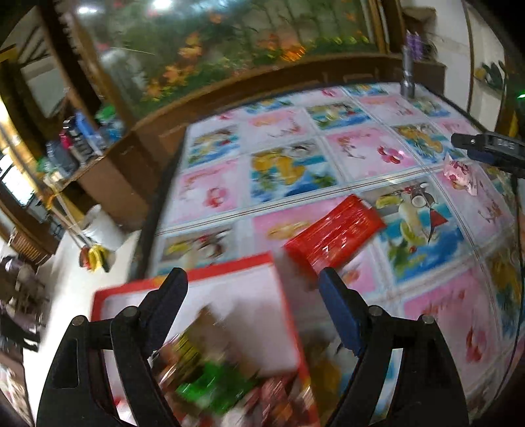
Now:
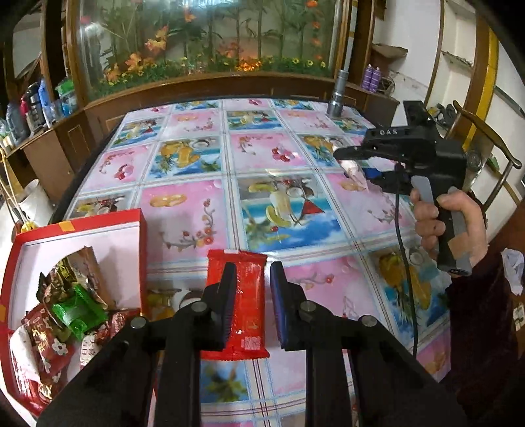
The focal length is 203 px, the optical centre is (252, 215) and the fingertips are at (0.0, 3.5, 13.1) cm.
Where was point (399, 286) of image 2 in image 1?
[506, 290]
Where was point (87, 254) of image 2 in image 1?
[212, 319]
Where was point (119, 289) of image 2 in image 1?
[258, 350]
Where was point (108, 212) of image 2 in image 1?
[214, 253]
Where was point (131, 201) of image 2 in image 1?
[241, 234]
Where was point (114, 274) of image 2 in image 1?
[246, 332]
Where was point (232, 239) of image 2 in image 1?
[378, 269]
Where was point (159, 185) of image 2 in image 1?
[272, 211]
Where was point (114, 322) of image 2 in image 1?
[266, 393]
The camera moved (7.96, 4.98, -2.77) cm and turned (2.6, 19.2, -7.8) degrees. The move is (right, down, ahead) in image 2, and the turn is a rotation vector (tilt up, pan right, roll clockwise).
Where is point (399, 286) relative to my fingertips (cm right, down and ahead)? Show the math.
Match in image 1: (506, 290)
Lens distortion: too large to triangulate
Depth ~ 18.8 cm
Right of the camera ~ 18.1 cm
Down from the camera ~ 8.8 cm
Offset = (right, down, depth) - fingertips = (18.1, 8.8, 18.8) - (0.0, 3.5, 13.1) = (18.1, 5.3, 5.7) cm
Between the fingers? no
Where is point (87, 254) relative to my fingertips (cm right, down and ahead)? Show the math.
Match in image 1: (212, 319)
Lens distortion: large, but it has little effect on this depth
Without the rotation = (212, 319) rotated by (-2.6, -19.2, 7.8) degrees = (113, 335)
Disparity in y = 335 - 254 = 81 px
Pixels from centre = 335 - 215 = 120 px
Depth = (focal length * move down - pixels from centre * move ahead) / disparity = (203 * 4.98 - 120 * (-2.77)) / 81 = (1010.94 - (-332.4)) / 81 = 1343.34 / 81 = 16.6 cm
Right of the camera ~ -18.3 cm
Down from the camera ~ 4.3 cm
Offset = (right, down, depth) - fingertips = (-18.3, 4.3, 16.6) - (0.0, 3.5, 13.1) = (-18.3, 0.8, 3.5) cm
Between the fingers? no
